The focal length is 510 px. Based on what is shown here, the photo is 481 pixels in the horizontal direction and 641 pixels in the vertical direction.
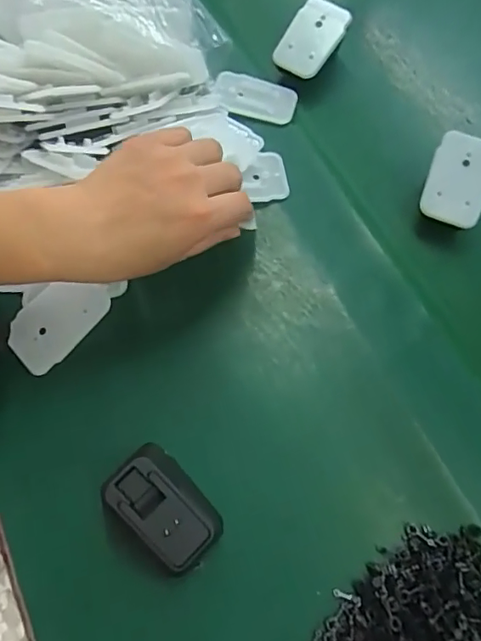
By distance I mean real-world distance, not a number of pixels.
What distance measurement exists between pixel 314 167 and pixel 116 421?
24.0 cm

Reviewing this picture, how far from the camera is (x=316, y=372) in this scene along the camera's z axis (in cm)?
33.8

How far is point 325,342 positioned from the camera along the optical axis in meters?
0.339

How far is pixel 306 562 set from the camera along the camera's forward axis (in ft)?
1.084

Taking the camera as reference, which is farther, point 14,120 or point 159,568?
point 14,120

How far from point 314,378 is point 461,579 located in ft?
0.450

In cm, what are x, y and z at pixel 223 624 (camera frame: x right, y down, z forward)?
(-1.0, 18.9, 32.7)

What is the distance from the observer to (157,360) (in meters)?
0.341

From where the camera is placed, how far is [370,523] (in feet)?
1.076

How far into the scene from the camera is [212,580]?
1.102ft

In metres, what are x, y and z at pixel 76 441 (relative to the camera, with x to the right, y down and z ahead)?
(-0.106, 0.077, 0.335)

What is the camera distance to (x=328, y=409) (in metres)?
0.338

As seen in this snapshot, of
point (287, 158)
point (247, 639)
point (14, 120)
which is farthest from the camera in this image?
point (287, 158)

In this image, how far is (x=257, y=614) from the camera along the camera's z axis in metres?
0.326

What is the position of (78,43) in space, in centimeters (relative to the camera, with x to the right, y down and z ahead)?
(-11.2, -19.3, 34.5)

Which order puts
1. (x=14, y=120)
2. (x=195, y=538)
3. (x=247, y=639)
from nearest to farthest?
(x=195, y=538), (x=247, y=639), (x=14, y=120)

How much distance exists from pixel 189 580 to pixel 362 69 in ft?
1.397

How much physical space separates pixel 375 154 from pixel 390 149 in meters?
0.014

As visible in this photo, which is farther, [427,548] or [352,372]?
[352,372]

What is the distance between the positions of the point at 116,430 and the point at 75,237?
0.137m

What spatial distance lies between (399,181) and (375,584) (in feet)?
0.938

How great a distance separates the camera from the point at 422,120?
1.362ft

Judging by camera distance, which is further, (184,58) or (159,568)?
(184,58)
